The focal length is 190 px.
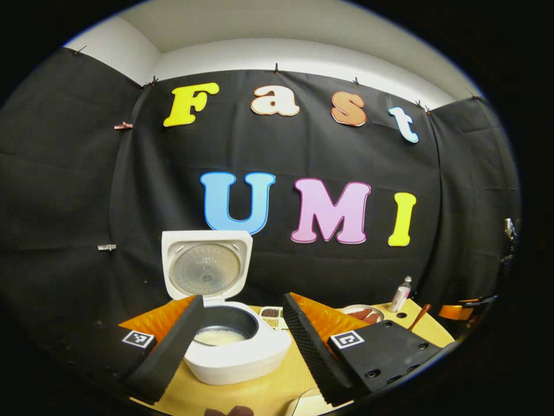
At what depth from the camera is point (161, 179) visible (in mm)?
766

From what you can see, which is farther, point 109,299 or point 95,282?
point 109,299

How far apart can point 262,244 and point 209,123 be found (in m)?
0.726

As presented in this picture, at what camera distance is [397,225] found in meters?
0.794

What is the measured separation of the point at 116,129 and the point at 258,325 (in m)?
1.207

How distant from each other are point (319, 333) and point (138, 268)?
1032mm

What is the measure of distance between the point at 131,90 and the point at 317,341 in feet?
4.576

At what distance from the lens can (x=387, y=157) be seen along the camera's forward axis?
2.647 feet

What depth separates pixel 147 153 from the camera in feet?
2.428

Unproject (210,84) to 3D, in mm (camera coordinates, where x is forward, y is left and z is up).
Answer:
(785, 335, 819)

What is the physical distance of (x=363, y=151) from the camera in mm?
807

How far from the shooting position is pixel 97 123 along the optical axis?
1.589ft

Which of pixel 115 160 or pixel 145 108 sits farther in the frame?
pixel 145 108

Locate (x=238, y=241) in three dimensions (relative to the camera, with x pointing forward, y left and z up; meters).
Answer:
(0.473, 0.100, -0.100)

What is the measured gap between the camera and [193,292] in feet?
1.436

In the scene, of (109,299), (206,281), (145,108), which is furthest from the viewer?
(145,108)

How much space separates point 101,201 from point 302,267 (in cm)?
105.8

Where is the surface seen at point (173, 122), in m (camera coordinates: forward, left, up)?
(0.768, 0.519, 0.525)

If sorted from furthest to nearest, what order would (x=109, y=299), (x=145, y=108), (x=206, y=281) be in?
(x=145, y=108)
(x=109, y=299)
(x=206, y=281)

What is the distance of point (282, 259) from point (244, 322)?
0.390 m

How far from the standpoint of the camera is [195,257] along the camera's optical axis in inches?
16.65

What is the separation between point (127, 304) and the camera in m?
0.658

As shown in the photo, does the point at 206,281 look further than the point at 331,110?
No
